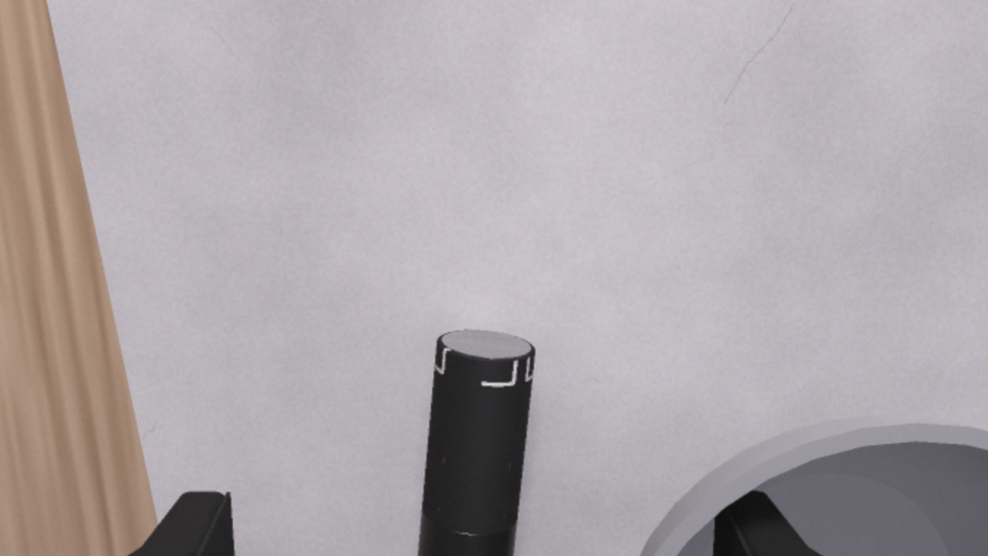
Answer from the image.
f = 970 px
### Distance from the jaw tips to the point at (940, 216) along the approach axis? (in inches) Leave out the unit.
0.8

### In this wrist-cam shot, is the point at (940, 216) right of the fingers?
Yes

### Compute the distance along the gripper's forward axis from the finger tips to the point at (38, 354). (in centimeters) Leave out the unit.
1.9

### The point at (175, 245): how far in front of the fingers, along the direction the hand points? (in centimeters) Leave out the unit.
2.0

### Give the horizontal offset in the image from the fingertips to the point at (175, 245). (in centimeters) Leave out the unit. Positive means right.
-5.7

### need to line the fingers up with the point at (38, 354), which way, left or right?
left

